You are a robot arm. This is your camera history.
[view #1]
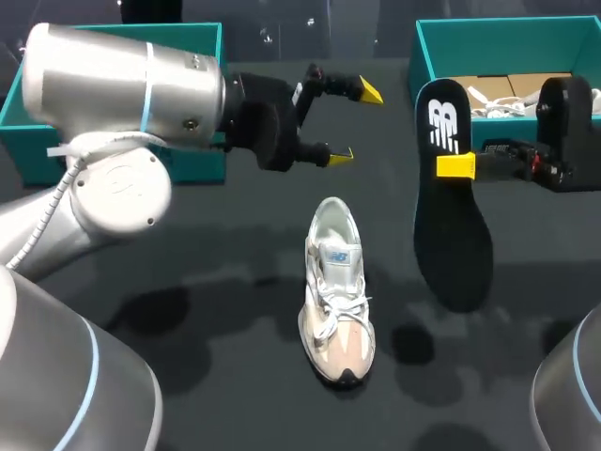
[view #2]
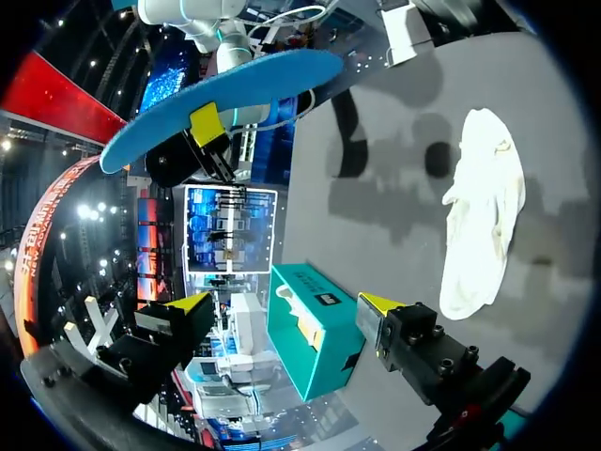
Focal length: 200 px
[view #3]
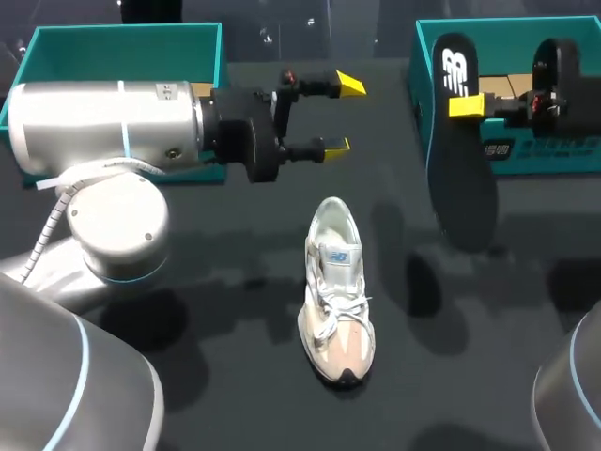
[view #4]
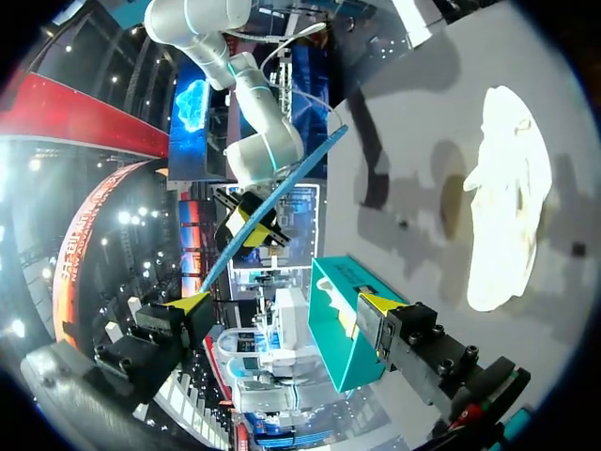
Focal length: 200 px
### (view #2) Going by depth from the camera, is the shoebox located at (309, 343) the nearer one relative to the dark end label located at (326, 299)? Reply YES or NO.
NO.

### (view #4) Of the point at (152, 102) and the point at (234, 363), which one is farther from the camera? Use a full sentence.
Given the point at (234, 363) and the point at (152, 102), the farther one from the lens is the point at (234, 363).

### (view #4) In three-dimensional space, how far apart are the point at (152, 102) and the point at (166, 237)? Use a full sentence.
The 3D distance between the point at (152, 102) and the point at (166, 237) comes to 4043 mm.

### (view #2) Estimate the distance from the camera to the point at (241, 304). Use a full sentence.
Seen from the camera, the point at (241, 304) lies at a depth of 4806 mm.

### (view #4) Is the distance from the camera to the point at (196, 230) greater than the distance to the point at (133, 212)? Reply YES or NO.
YES.

